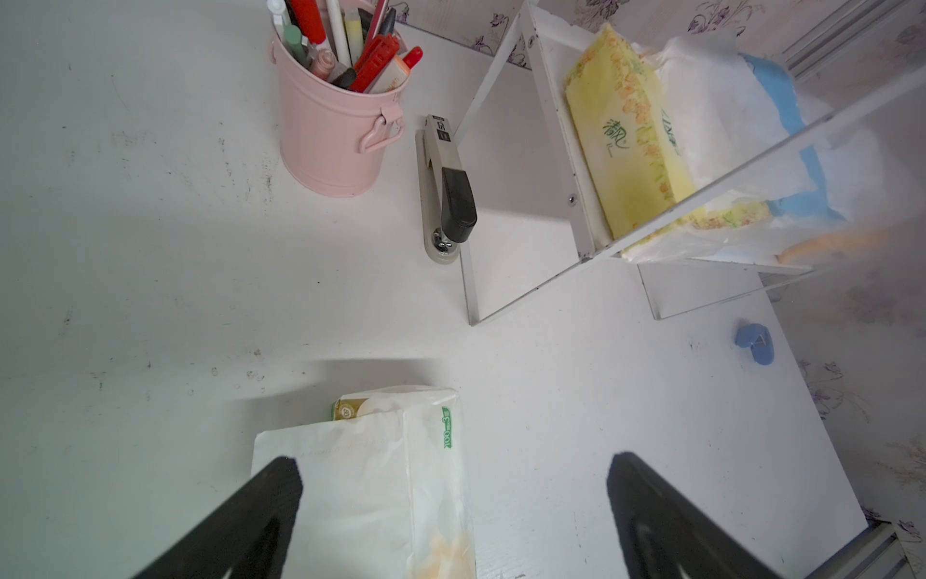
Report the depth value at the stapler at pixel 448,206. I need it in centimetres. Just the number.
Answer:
29.1
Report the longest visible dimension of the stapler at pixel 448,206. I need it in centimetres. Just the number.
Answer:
14.8
